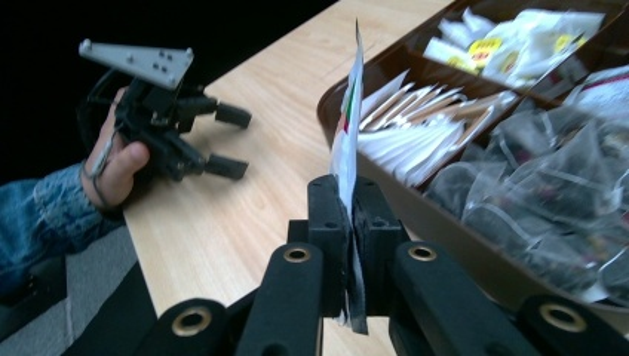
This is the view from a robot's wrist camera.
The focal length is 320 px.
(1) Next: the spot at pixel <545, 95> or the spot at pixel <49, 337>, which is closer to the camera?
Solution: The spot at pixel <545, 95>.
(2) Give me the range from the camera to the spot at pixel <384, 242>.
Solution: 7.5 centimeters.
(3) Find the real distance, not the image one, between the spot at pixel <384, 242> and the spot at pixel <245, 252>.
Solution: 22.9 centimeters.
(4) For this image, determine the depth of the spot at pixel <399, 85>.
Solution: 30.3 centimeters.
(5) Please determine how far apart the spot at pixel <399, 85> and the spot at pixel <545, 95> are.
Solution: 11.6 centimeters.
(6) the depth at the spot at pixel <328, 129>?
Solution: 26.8 centimeters.
